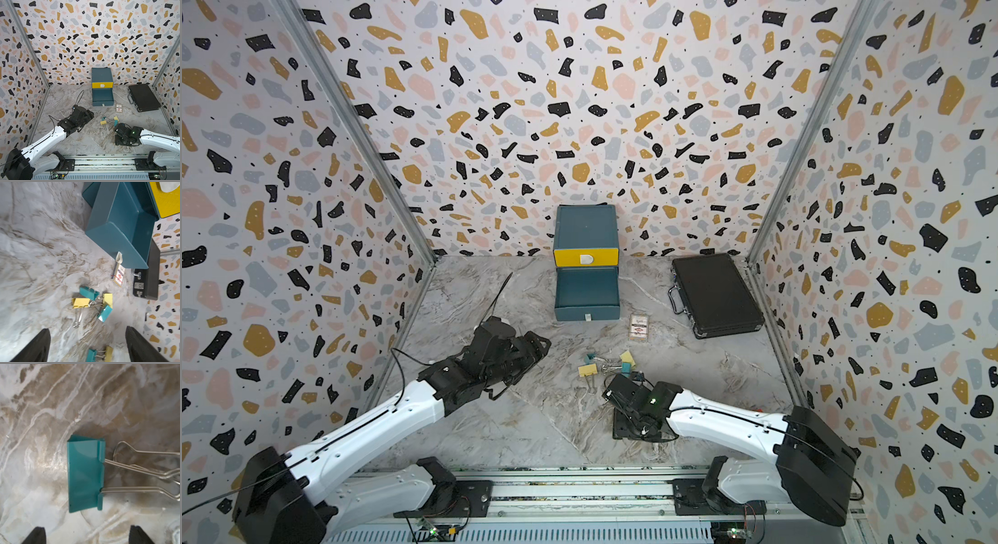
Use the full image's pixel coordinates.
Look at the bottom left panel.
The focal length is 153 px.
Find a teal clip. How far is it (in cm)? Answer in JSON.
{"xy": [84, 474], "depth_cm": 10.6}
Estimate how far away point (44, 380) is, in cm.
10.8
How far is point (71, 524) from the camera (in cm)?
14.0
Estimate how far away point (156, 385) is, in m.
0.096
